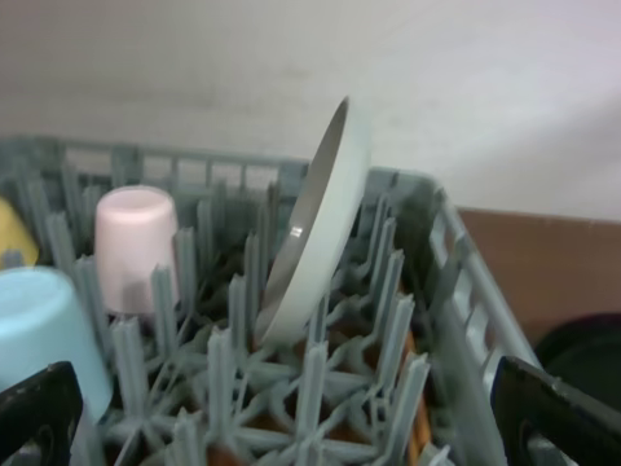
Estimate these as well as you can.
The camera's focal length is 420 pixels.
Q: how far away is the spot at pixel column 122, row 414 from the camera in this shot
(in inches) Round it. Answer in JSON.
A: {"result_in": 10}
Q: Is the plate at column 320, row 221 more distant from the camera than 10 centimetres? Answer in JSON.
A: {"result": true}
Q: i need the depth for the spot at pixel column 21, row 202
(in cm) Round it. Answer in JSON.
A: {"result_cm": 46}
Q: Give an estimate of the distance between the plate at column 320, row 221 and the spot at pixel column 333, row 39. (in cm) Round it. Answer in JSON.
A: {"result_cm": 39}
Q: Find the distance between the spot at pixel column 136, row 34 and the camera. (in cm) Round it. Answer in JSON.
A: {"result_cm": 52}
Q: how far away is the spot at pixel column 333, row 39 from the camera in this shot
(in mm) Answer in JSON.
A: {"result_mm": 523}
